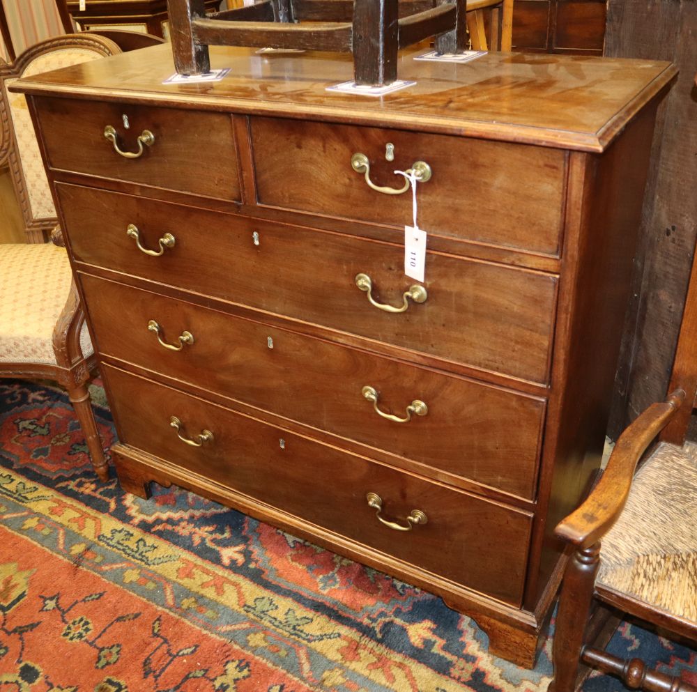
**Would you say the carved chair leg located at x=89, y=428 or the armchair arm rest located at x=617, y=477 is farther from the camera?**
the carved chair leg

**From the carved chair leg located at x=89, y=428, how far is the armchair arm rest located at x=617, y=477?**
138.7 centimeters

